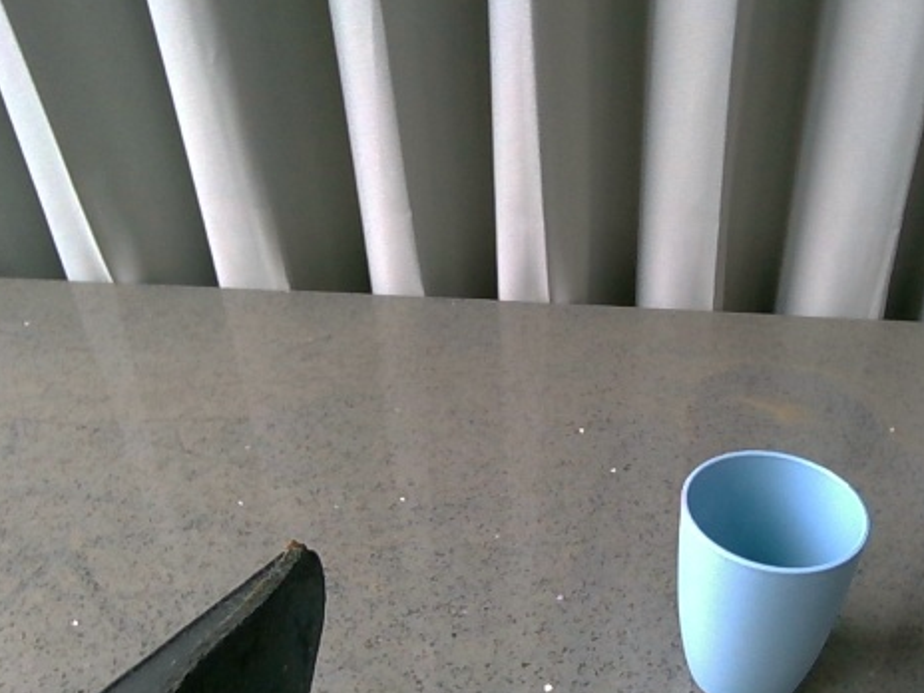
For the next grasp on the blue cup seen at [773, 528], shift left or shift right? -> The blue cup seen at [773, 528]? right.
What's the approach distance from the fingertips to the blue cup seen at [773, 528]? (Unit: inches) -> 8.7 in in the pointing direction.
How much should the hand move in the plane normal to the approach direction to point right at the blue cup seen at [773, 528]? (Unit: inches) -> It's 3.6 in to the right and 6.7 in down.
